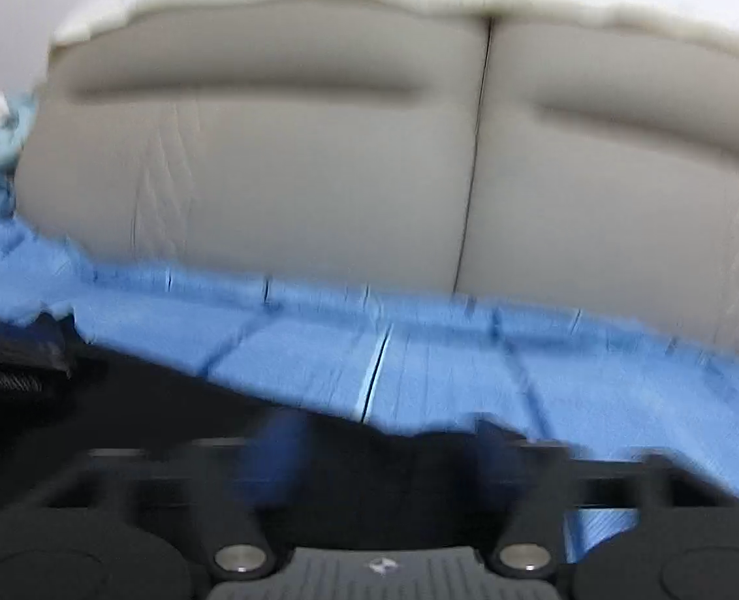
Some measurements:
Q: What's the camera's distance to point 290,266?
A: 510mm
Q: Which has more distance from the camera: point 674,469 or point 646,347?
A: point 646,347
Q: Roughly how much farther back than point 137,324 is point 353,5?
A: 153mm
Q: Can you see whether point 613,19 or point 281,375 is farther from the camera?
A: point 613,19
